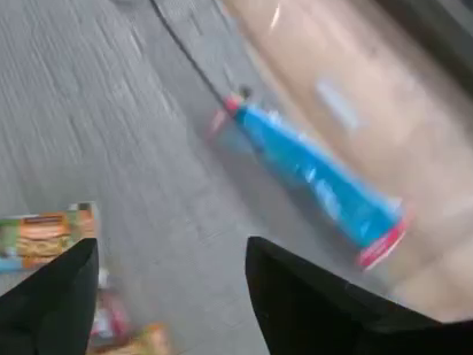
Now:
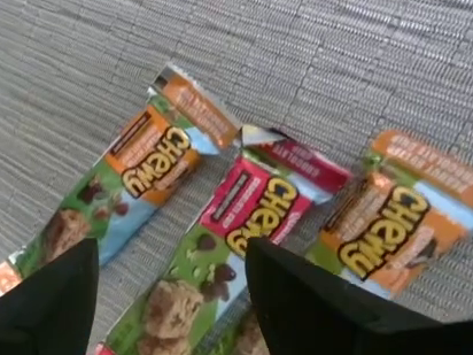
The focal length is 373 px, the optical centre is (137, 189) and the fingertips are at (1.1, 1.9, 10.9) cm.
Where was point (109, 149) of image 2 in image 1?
[25, 217]
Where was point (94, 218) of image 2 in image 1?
out of view
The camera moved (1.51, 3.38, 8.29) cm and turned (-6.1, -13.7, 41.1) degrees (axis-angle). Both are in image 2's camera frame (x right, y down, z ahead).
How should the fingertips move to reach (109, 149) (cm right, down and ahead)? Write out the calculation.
Same point in image 1: (25, 217)
Lens distortion: small
With the camera's turn undone = (25, 217) rotated by (6.1, 13.7, -41.1) degrees = (141, 214)
Parallax in y = 214 - 149 = 65 px
Pixels from centre = 214 - 189 = 25 px
Depth = (focal length * move down - pixels from centre * move ahead) / parallax = (373 * 3.38 - 25 * 8.29) / 65 = (1260.74 - 207.25) / 65 = 1053.49 / 65 = 16.2 cm
Right of the camera = (x - centre x) * depth / focal length = (109 - 137) * 16.2 / 373 = -1.2 cm
Down from the camera = (y - centre y) * depth / focal length = (149 - 189) * 16.2 / 373 = -1.7 cm
From the fingertips = (right, down, depth) - fingertips = (-1.2, -1.7, 16.2) - (1.1, 1.9, 10.9) = (-2.3, -3.6, 5.3) cm
If I closed now, would that point be between the fingertips? no
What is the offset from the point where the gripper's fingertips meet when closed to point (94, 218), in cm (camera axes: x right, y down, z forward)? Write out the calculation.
Same point in image 1: out of view, so can't triangulate
Estimated depth ≈ 16.2 cm
Right of the camera = (x - centre x) * depth / focal length = (94 - 137) * 16.2 / 373 = -1.9 cm
Down from the camera = (y - centre y) * depth / focal length = (218 - 189) * 16.2 / 373 = 1.3 cm
From the fingertips = (right, down, depth) - fingertips = (-1.9, 1.3, 16.2) - (1.1, 1.9, 10.9) = (-3.0, -0.6, 5.3) cm
If I closed now, would that point be between the fingertips? no
